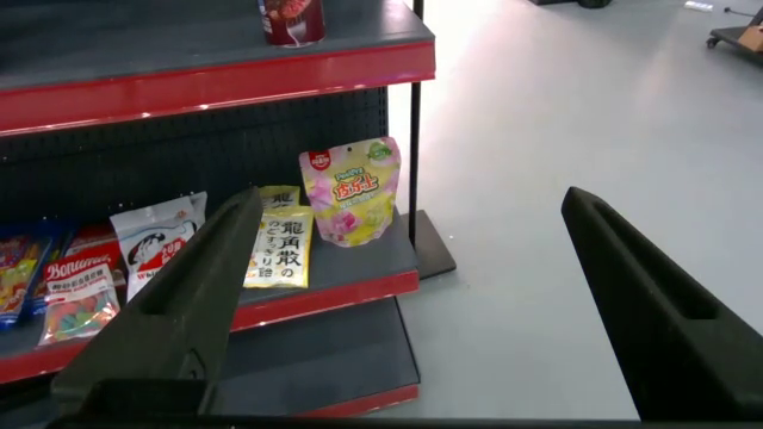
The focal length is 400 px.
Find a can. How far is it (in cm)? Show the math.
Location: (292, 23)
Endpoints: (262, 23), (323, 23)
Span in the image = 323 − 262 = 61 px
Actual span ≈ 5.9 cm
Depth = focal length × actual span / span in the image = 400 × 5.9 / 61 = 38.7 cm
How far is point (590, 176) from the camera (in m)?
1.69
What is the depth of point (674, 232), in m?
1.48
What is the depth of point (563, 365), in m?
1.11
